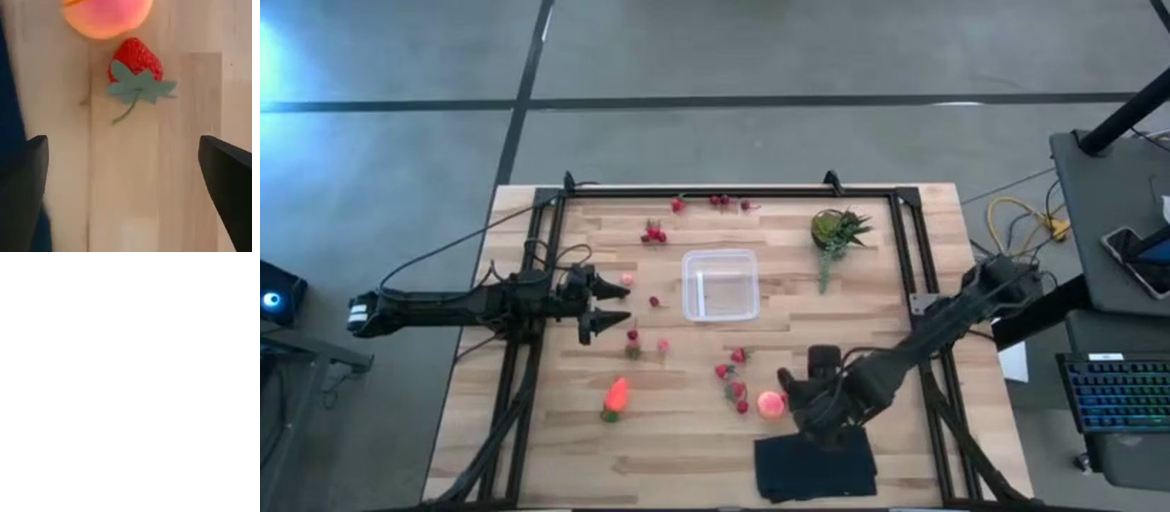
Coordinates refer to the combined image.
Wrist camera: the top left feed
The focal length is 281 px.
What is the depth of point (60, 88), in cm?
18.7
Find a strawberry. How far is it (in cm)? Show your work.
Pixel: (134, 62)
Edge pixels: (119, 46), (143, 99)
Span in the image = sqrt((143 - 119)^2 + (99 - 46)^2) = 58 px
Physical span: about 3.7 cm
Depth = focal length * physical span / span in the image = 281 * 3.7 / 58 = 17.9 cm
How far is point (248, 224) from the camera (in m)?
0.079
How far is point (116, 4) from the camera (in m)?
0.142
